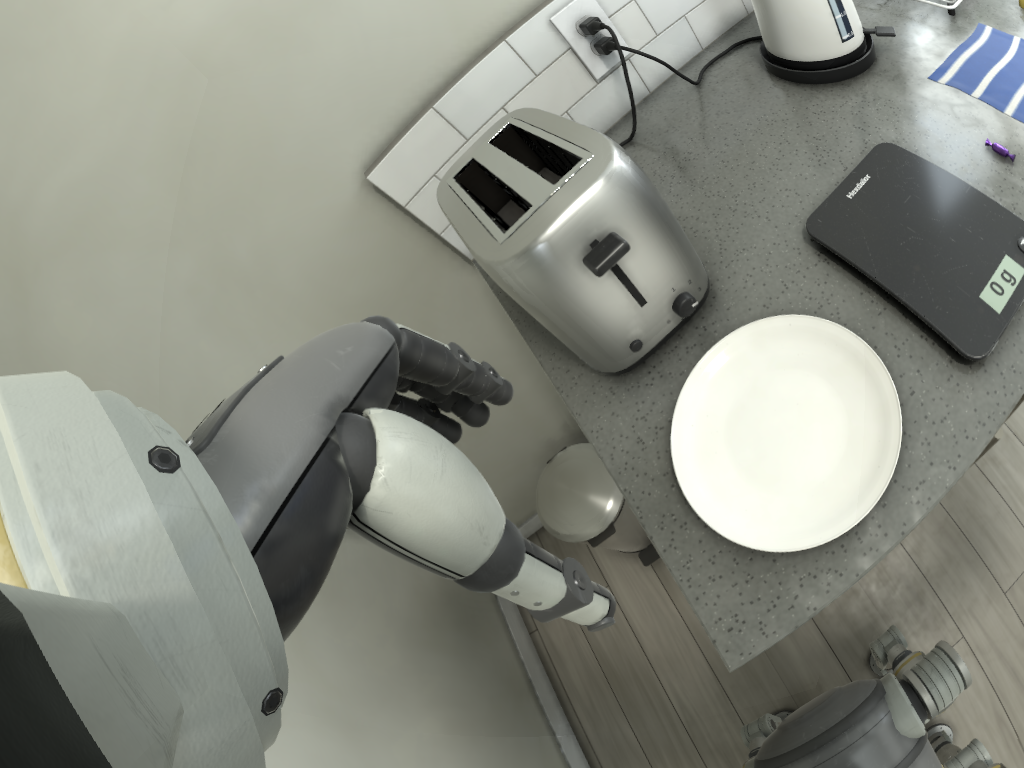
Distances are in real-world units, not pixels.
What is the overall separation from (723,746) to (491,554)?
132.2cm

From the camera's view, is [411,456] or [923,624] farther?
[923,624]

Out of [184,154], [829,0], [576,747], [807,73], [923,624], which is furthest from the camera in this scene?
[576,747]

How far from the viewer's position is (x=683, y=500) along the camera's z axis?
1.180 feet

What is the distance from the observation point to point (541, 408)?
3.577ft

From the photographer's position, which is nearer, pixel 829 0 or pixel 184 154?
pixel 829 0

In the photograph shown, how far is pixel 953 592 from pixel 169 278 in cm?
175.7

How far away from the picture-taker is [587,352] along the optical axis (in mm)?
414

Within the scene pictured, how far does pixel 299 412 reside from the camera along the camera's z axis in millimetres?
68

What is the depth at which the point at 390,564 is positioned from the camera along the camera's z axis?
1.165m

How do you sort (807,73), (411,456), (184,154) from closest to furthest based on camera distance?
(411,456) → (807,73) → (184,154)

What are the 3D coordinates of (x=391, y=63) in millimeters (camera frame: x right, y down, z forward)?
(-165, -439, 492)

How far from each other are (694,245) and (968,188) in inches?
12.55

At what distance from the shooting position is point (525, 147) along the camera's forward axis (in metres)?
0.460

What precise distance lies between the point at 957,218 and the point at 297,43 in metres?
0.770

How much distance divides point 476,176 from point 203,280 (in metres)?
0.470

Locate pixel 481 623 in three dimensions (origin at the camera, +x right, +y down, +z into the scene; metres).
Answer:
(-0.094, 0.739, 1.250)

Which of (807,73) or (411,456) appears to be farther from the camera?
(807,73)

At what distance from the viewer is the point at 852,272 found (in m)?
0.324

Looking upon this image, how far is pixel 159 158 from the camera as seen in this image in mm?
437

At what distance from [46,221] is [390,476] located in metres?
0.804

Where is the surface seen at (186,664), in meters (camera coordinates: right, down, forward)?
(-0.028, 0.024, 0.026)

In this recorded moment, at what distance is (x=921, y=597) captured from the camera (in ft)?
2.244
